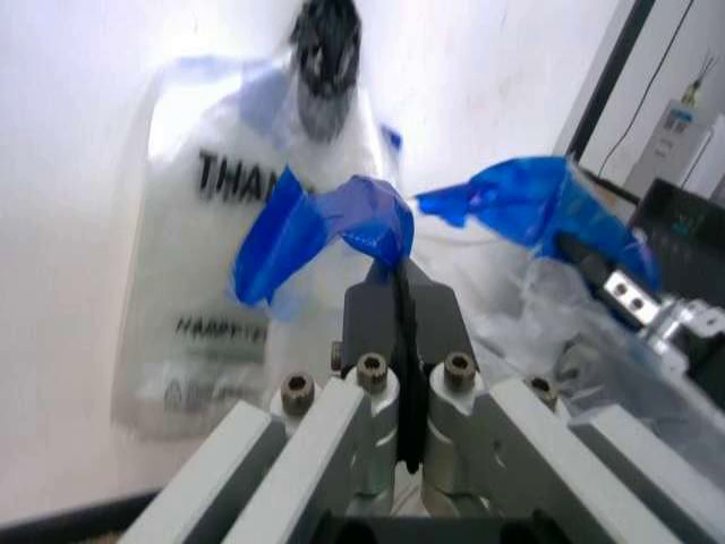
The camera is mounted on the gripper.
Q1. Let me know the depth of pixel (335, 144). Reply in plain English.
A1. Pixel (335, 144) has a depth from the camera of 41.5 cm.

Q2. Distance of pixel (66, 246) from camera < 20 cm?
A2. no

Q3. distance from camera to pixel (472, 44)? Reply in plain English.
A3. The depth of pixel (472, 44) is 51.0 cm.

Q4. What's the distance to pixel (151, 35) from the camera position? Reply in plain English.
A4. The range from the camera to pixel (151, 35) is 33.3 cm.

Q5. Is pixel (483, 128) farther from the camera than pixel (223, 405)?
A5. yes

